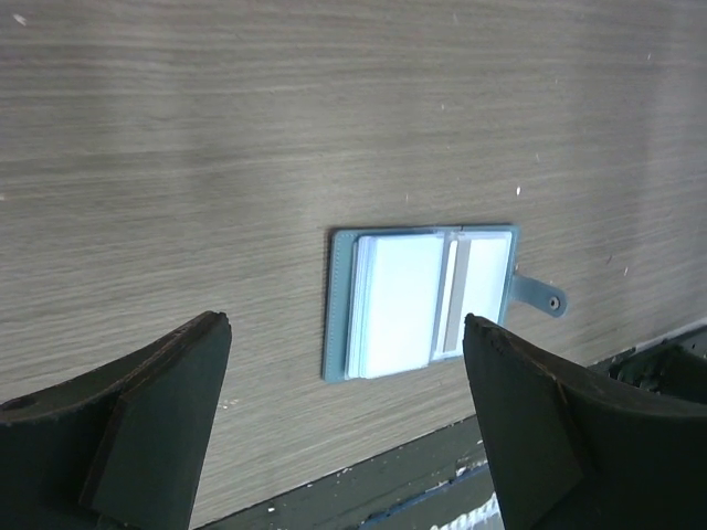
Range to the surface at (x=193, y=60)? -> 0.205 metres
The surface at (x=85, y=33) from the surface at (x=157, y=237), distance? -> 0.093 metres
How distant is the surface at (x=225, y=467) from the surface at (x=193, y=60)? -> 0.235 metres
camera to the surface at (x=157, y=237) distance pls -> 0.218 metres
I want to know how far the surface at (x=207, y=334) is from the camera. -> 0.122 metres
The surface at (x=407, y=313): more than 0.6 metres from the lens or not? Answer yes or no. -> no
